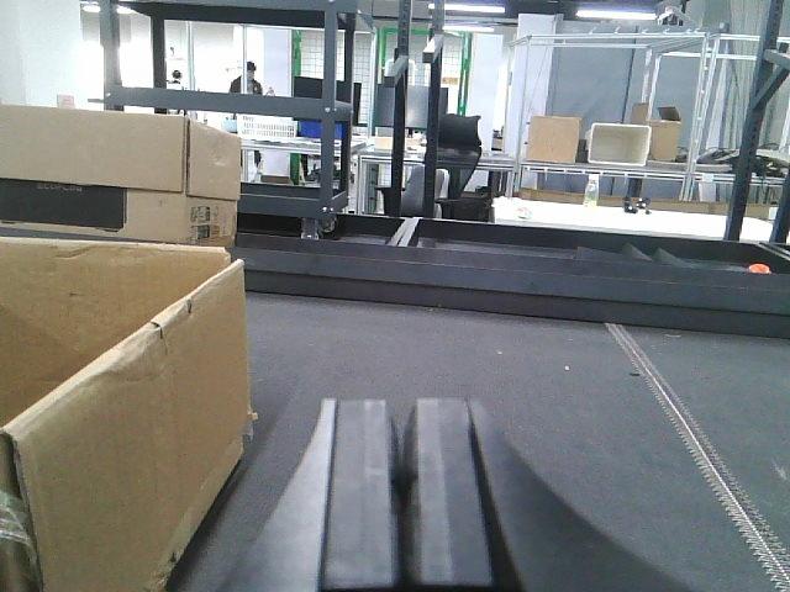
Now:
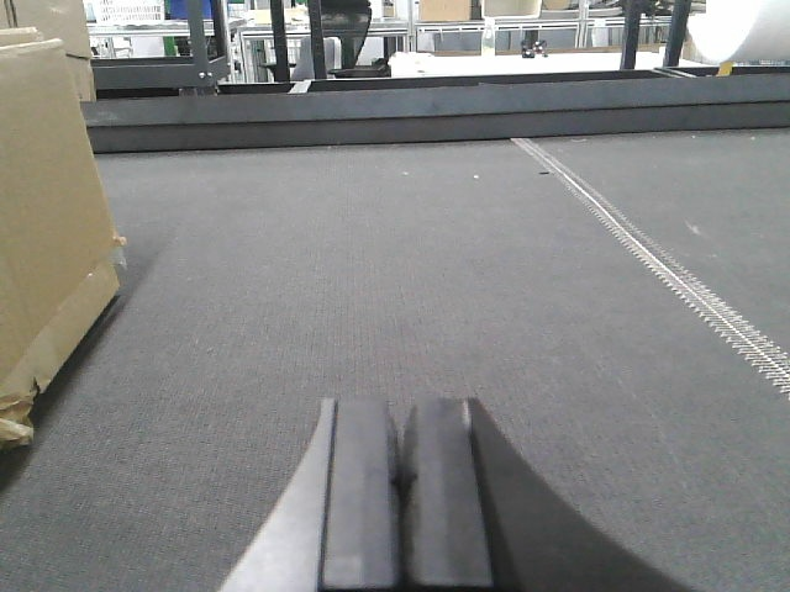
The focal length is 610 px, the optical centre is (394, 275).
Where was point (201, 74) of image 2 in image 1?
[324, 209]
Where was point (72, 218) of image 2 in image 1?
[223, 405]
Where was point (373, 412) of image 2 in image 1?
moved
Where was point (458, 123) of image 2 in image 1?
[554, 303]
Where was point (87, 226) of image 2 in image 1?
[232, 408]
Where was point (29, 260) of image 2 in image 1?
[190, 451]
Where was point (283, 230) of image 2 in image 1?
hidden
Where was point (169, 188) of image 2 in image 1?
[289, 339]
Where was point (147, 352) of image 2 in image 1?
hidden
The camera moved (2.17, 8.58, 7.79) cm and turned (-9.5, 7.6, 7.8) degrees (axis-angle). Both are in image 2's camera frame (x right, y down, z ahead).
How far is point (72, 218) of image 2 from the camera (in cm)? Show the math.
Match in image 1: (223, 405)
Lens distortion: small
Without the rotation = (223, 405) rotated by (9.5, -7.6, -7.8) degrees = (151, 333)
Shift in y = 333 − 218 = 115 px
Pixels from centre = 333 − 275 = 58 px
Depth = (focal length × move down − pixels from centre × move ahead) ÷ shift = (610 × 8.58 − 58 × 7.79) ÷ 115 = (5233.8 − 451.82) ÷ 115 = 4781.98 ÷ 115 = 41.6 cm
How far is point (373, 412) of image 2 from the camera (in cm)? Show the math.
Match in image 1: it moved, so can't triangulate
Depth by eye ≈ 10.1 cm
